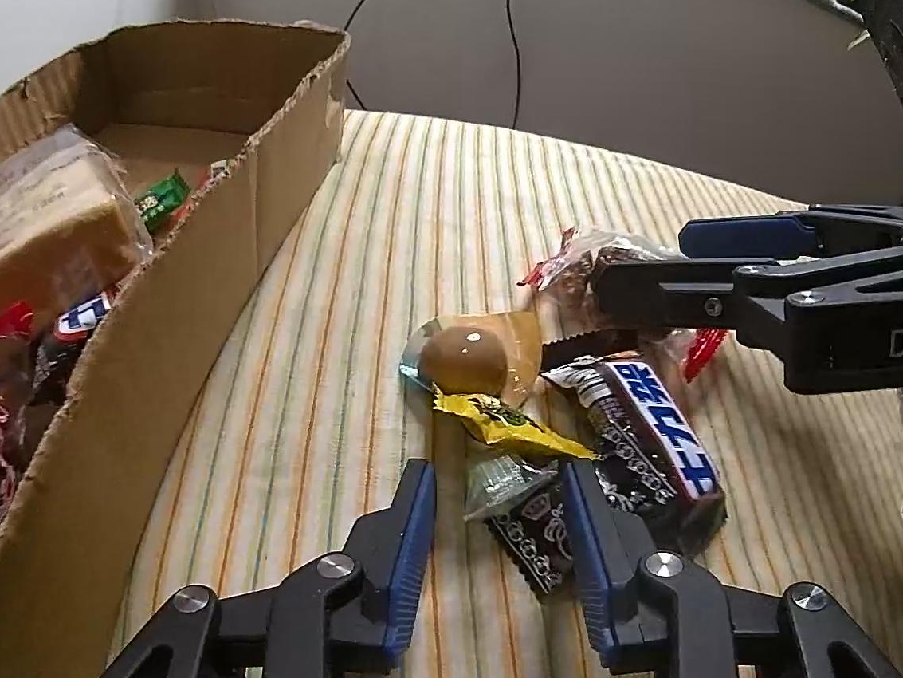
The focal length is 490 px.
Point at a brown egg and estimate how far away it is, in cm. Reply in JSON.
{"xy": [458, 358], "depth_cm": 14.5}
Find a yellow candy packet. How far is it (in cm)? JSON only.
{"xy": [493, 423], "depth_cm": 12.6}
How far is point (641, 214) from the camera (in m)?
0.244
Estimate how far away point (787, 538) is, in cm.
14.5
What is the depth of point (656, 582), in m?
0.072
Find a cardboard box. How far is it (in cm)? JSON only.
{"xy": [188, 95], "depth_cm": 19.3}
